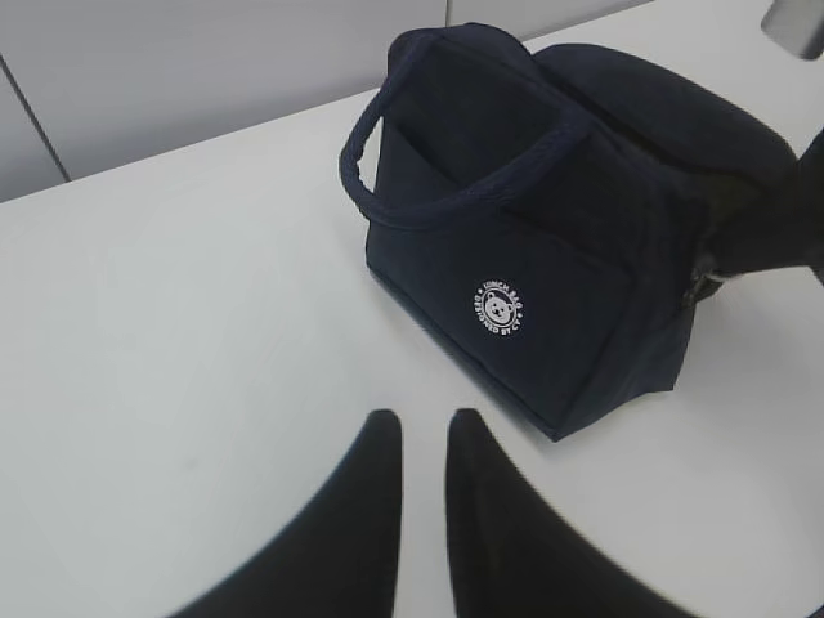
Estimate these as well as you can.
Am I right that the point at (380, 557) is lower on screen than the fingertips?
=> yes
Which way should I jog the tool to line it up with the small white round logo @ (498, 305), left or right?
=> right
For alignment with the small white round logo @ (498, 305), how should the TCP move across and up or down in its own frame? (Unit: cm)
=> 4.7 centimeters right, 7.1 centimeters down
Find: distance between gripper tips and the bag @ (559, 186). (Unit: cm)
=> 20.7 centimeters
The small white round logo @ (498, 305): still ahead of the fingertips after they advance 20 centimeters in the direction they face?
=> yes
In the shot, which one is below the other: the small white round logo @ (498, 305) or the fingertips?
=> the fingertips
